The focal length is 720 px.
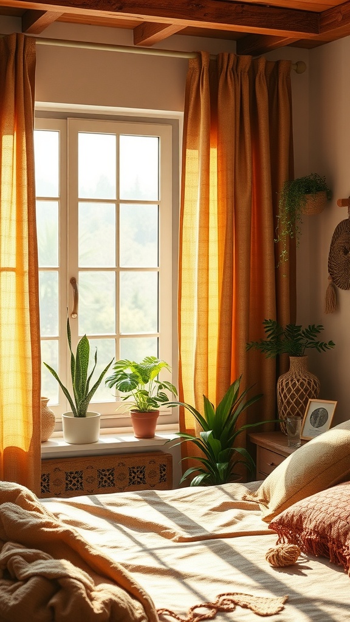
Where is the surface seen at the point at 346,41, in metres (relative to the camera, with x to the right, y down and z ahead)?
(0.94, -1.48, 3.96)

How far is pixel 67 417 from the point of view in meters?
3.84

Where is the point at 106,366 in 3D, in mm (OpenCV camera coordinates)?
(-391, 318, 4117)

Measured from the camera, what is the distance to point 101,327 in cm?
419

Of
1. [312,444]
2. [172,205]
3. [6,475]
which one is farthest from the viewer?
[172,205]

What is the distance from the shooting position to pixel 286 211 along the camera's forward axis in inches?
161

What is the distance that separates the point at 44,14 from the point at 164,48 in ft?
2.80

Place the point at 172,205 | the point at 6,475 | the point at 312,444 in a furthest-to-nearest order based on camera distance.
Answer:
1. the point at 172,205
2. the point at 6,475
3. the point at 312,444

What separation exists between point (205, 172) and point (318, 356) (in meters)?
1.28

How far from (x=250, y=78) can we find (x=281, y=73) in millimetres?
185

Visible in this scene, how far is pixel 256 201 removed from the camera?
4.18 metres

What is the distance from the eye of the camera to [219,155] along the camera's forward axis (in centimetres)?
405

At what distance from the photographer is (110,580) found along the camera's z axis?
1.89 m

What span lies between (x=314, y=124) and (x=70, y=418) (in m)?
2.22

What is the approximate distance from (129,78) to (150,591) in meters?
2.88

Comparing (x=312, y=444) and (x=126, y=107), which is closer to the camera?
(x=312, y=444)

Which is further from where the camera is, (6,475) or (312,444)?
(6,475)

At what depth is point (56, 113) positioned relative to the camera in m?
4.04

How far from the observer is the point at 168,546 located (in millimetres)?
2393

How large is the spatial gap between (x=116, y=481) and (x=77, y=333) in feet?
2.81

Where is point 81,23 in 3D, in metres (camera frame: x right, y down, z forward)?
(-0.51, -1.55, 3.88)

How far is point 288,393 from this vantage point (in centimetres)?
390
